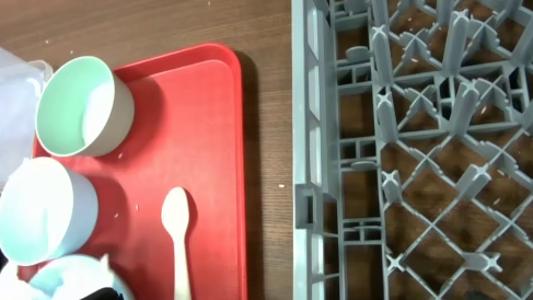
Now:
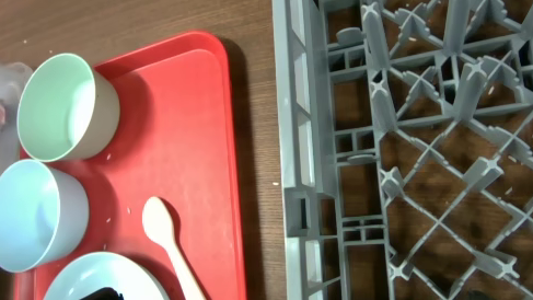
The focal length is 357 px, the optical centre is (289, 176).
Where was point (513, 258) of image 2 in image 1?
[498, 254]
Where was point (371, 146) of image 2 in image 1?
[373, 154]
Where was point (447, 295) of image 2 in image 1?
[437, 293]
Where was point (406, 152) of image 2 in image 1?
[405, 162]
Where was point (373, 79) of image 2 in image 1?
[379, 92]
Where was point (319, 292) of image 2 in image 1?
[320, 283]
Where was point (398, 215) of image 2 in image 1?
[395, 219]
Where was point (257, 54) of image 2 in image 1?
[270, 65]
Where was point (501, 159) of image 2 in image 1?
[491, 170]
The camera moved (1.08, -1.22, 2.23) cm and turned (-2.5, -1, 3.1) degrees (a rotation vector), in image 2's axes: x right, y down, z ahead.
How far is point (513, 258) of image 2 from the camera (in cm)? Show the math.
In image 1: (498, 254)
Lens distortion: small
Without the rotation = (498, 254) rotated by (2.5, 1, -3.1) degrees = (508, 227)
Disparity in y = 227 − 258 = -31 px
Pixels from centre = 227 − 176 = 51 px
Depth = (focal length × move down − pixels from centre × move ahead) / disparity = (357 × (-1.22) − 51 × 2.23) / (-31) = (-435.54 − 113.73) / (-31) = -549.27 / (-31) = 17.7 cm
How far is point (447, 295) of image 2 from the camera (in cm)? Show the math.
In image 1: (437, 293)
Lens distortion: small
Without the rotation = (437, 293) rotated by (2.5, 1, -3.1) degrees = (448, 269)
Disparity in y = 269 − 295 = -26 px
Pixels from centre = 269 − 176 = 93 px
Depth = (focal length × move down − pixels from centre × move ahead) / disparity = (357 × (-1.22) − 93 × 2.23) / (-26) = (-435.54 − 207.39) / (-26) = -642.93 / (-26) = 24.7 cm
